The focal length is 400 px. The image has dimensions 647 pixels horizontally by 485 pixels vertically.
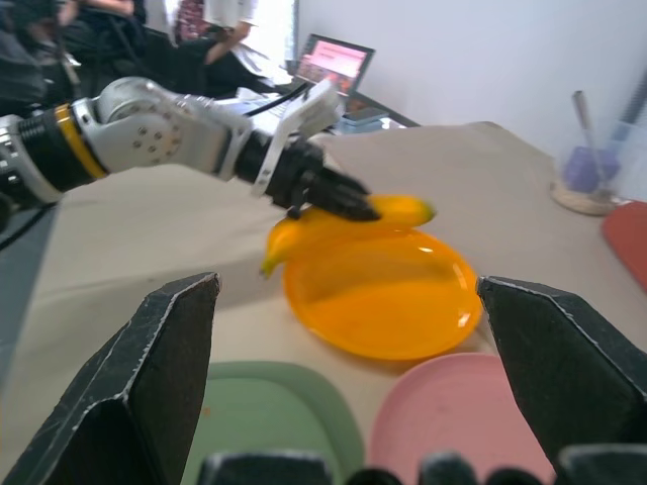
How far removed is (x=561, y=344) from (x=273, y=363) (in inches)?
11.11

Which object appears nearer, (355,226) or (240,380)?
(240,380)

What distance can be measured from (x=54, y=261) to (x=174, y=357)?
1.389 ft

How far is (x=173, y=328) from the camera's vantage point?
0.236ft

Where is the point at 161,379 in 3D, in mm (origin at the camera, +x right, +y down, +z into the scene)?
(-27, 23, 67)

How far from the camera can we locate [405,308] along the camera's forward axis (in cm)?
38.8

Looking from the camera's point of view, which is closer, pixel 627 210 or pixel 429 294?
pixel 429 294

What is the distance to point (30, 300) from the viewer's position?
0.368 metres

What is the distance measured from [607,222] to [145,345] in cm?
61.8

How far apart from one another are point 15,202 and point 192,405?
1.000 feet

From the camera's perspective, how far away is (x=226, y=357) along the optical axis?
13.14 inches

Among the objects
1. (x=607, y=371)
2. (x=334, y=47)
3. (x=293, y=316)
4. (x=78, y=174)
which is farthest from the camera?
(x=334, y=47)

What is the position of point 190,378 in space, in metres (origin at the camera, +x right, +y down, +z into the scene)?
(-0.026, 0.027, 0.079)

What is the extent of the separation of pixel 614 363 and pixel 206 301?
0.248ft

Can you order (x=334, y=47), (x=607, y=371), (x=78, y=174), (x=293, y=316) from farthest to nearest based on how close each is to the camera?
1. (x=334, y=47)
2. (x=293, y=316)
3. (x=78, y=174)
4. (x=607, y=371)

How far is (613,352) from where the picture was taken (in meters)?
0.063

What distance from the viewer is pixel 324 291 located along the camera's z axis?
1.297 feet

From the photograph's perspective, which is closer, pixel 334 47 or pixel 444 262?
pixel 444 262

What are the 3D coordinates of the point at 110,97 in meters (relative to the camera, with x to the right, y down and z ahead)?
(-0.157, -0.109, 0.296)

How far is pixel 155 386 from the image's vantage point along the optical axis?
0.064 m

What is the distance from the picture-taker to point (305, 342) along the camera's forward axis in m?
0.353

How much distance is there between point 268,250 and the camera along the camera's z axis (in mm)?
363

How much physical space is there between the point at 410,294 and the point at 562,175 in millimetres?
369
